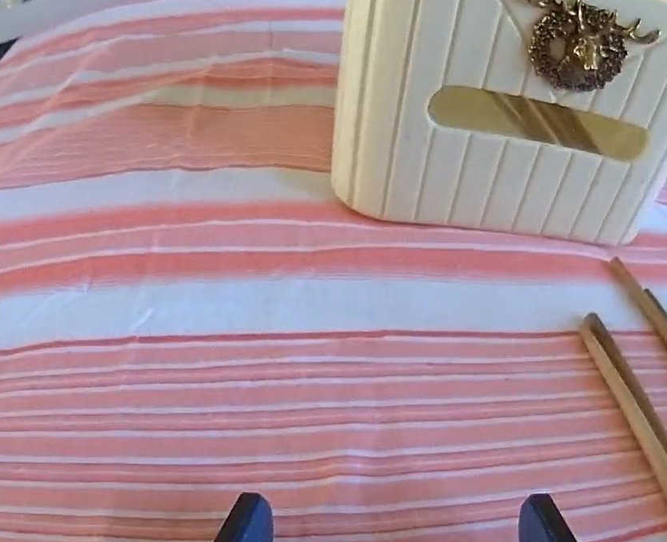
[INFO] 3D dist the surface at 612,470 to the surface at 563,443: 2 centimeters.
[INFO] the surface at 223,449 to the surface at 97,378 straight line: 5 centimeters.
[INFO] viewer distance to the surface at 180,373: 15 centimeters.
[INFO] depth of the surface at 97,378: 15 centimeters.
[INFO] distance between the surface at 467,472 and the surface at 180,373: 9 centimeters.
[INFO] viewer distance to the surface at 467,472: 13 centimeters.
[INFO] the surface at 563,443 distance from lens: 14 centimeters.
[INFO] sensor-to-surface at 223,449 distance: 13 centimeters.
